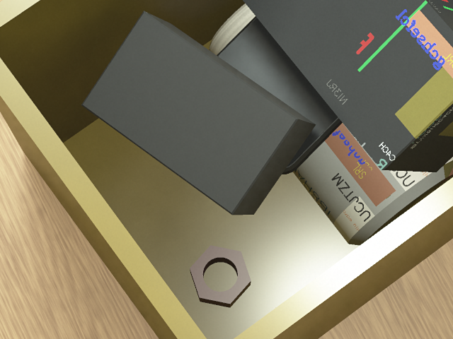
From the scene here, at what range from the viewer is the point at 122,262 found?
593 millimetres

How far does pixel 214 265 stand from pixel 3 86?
0.241 m

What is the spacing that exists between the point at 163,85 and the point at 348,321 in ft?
0.753

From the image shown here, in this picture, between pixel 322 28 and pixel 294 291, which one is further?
pixel 294 291

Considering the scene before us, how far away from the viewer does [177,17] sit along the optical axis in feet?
2.520

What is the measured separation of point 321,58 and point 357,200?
11.9 cm

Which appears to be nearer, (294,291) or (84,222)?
(84,222)

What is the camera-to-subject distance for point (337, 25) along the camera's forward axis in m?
0.656

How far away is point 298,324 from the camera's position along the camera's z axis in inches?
23.95

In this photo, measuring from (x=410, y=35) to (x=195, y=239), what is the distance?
23.5cm

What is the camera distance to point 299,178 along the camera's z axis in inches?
30.81

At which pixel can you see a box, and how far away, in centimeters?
(197, 115), 64.7 centimeters

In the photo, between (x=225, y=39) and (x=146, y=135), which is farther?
(x=225, y=39)

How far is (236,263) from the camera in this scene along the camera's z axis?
796mm

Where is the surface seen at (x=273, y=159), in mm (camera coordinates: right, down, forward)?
(23, -5, 645)

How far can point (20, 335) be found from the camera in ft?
2.642

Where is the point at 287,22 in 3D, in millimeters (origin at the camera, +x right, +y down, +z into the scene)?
(31, -73, 670)

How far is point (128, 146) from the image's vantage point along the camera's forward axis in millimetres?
830
